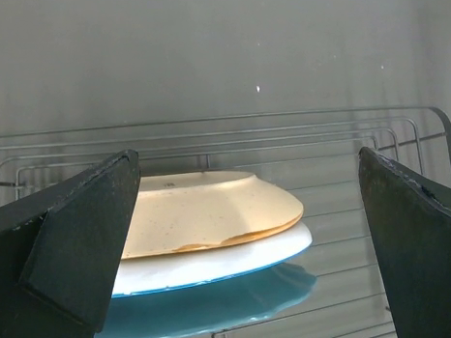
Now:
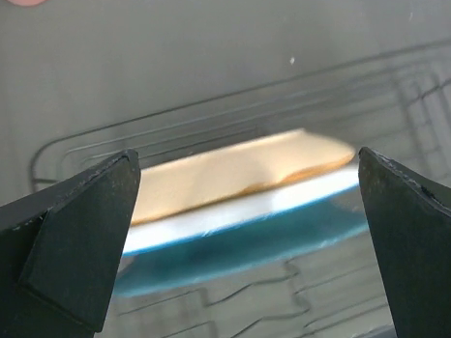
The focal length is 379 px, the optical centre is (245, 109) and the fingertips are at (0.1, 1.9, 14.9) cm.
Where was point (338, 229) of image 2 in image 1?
[275, 301]
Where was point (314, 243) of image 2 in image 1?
[246, 317]
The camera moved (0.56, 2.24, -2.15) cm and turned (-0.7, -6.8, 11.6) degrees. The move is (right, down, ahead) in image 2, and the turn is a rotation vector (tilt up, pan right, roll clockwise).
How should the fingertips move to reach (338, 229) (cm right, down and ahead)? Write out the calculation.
In image 1: (275, 301)
Lens distortion: small
Corrected for the turn = (275, 301) rotated by (0.7, 6.8, -11.6) degrees = (359, 285)
Disparity in y = 285 − 229 = 56 px
Pixels from centre = 285 − 109 = 176 px
Depth = (focal length × move down − pixels from centre × move ahead) ÷ disparity = (379 × 2.24 − 176 × (-2.15)) ÷ 56 = (848.96 − (-378.4)) ÷ 56 = 1227.36 ÷ 56 = 21.9 cm
Right of the camera = (x − centre x) × depth ÷ focal length = (338 − 245) × 21.9 ÷ 379 = 5.4 cm
Down from the camera = (y − centre y) × depth ÷ focal length = (229 − 109) × 21.9 ÷ 379 = 6.9 cm
From the fingertips = (right, down, depth) − fingertips = (5.4, 6.9, 21.9) − (0.1, 1.9, 14.9) = (5.3, 5.0, 7.0) cm
If I closed now, would that point be between the fingertips? no
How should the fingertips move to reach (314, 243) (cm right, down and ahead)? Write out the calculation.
In image 1: (246, 317)
Lens distortion: small
Corrected for the turn = (246, 317) rotated by (0.7, 6.8, -11.6) degrees = (333, 305)
Disparity in y = 305 − 243 = 62 px
Pixels from centre = 305 − 109 = 196 px
Depth = (focal length × move down − pixels from centre × move ahead) ÷ disparity = (379 × 2.24 − 196 × (-2.15)) ÷ 62 = (848.96 − (-421.4)) ÷ 62 = 1270.36 ÷ 62 = 20.5 cm
Right of the camera = (x − centre x) × depth ÷ focal length = (314 − 245) × 20.5 ÷ 379 = 3.7 cm
Down from the camera = (y − centre y) × depth ÷ focal length = (243 − 109) × 20.5 ÷ 379 = 7.2 cm
From the fingertips = (right, down, depth) − fingertips = (3.7, 7.2, 20.5) − (0.1, 1.9, 14.9) = (3.6, 5.3, 5.6) cm
If I closed now, would that point be between the fingertips? no
